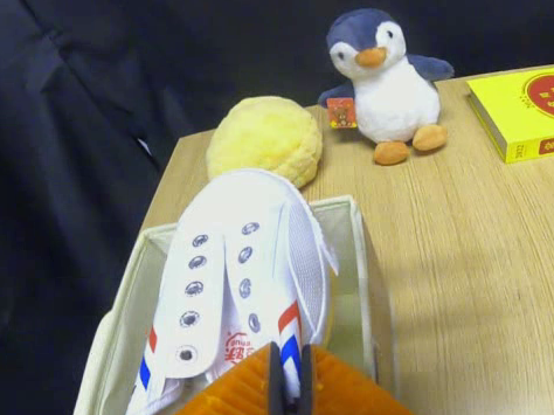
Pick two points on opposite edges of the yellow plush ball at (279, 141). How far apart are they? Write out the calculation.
Physical size ≈ 14.8 cm
Edges: (213, 134), (324, 146)
Size in pixels = sqrt((324 - 213)^2 + (146 - 134)^2) = 112 px
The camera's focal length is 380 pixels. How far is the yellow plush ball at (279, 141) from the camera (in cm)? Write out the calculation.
Distance = focal length * physical size / size in pixels = 380 * 14.8 / 112 = 50.2 cm
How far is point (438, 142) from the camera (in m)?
0.486
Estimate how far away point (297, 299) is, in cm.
15.4
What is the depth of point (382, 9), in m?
0.627
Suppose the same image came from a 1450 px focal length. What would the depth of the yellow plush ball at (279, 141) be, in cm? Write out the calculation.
Distance = focal length * physical size / size in pixels = 1450 * 14.8 / 112 = 191.6 cm
